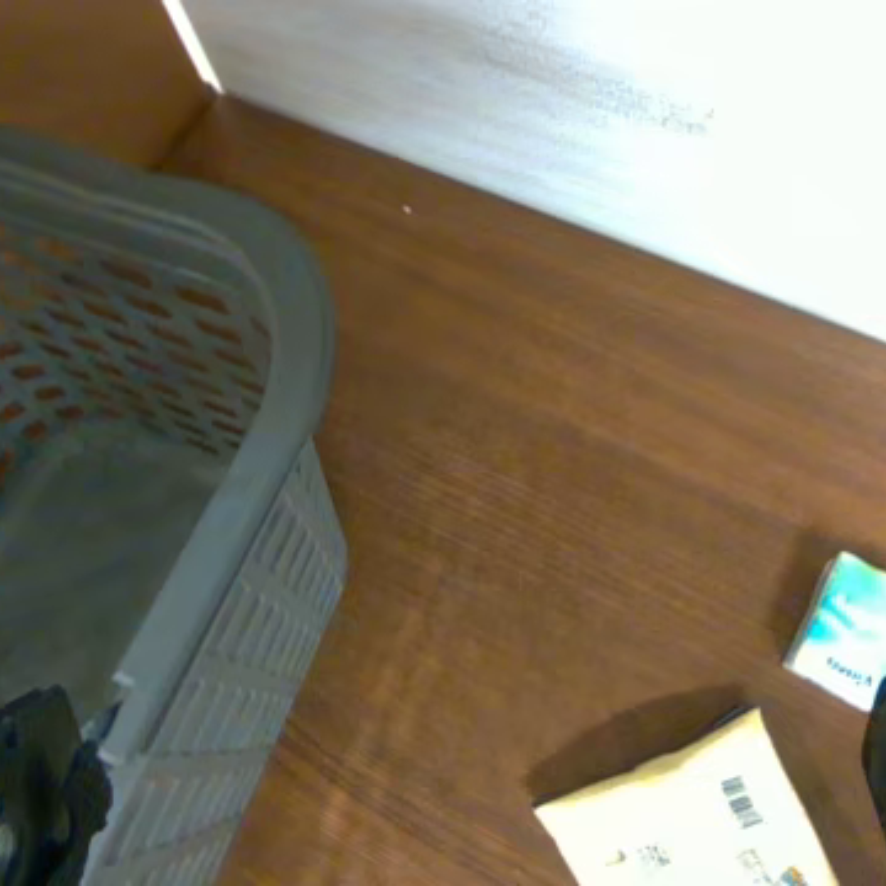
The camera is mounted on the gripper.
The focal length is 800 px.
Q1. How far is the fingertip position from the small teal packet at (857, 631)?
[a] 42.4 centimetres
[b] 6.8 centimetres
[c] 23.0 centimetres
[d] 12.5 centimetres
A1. a

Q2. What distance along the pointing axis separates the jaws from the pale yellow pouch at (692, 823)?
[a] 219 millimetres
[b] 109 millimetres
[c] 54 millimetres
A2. a

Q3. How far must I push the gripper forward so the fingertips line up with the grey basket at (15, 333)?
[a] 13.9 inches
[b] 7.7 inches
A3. a

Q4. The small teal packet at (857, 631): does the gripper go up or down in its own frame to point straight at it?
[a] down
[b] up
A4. a

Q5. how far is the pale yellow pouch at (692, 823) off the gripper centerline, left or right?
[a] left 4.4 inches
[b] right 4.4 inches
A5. b

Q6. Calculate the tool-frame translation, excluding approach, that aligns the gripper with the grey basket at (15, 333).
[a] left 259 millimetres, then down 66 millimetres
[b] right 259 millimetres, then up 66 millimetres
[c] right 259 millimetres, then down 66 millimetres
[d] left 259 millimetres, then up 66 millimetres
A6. a

